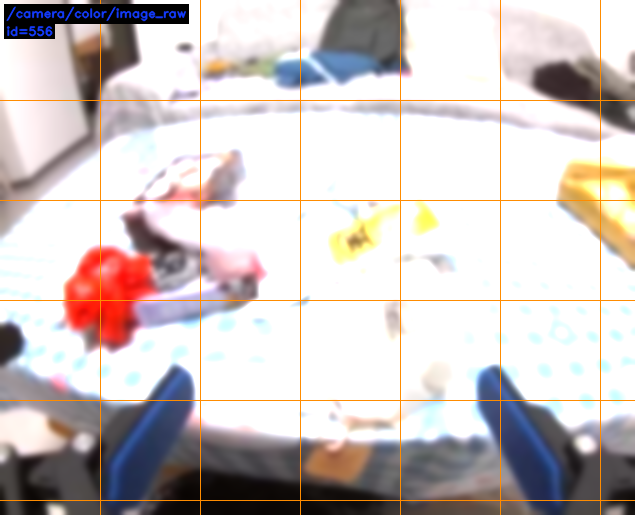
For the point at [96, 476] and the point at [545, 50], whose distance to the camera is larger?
The point at [545, 50] is further away.
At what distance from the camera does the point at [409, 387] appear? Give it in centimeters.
Maybe 17.9 cm.
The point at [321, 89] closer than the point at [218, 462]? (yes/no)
No.
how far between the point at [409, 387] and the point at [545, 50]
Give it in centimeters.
It's about 182.2 cm.
